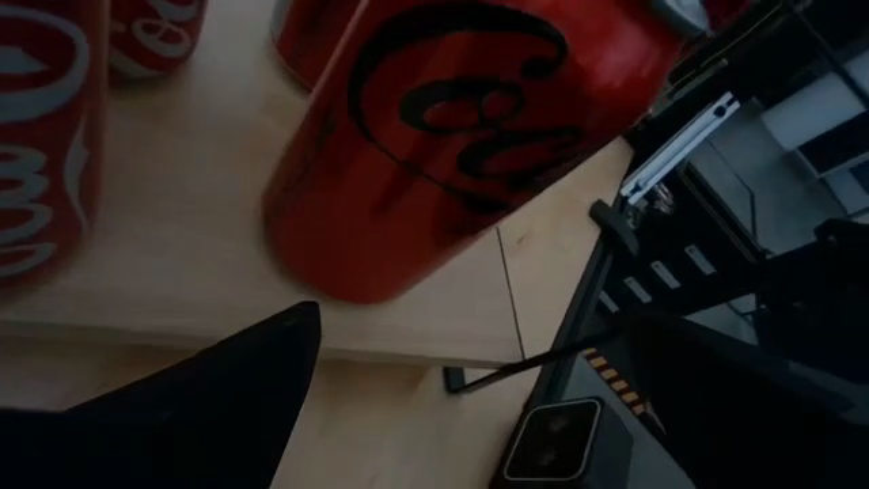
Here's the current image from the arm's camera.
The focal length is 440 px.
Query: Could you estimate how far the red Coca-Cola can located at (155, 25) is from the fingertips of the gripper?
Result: 133 mm
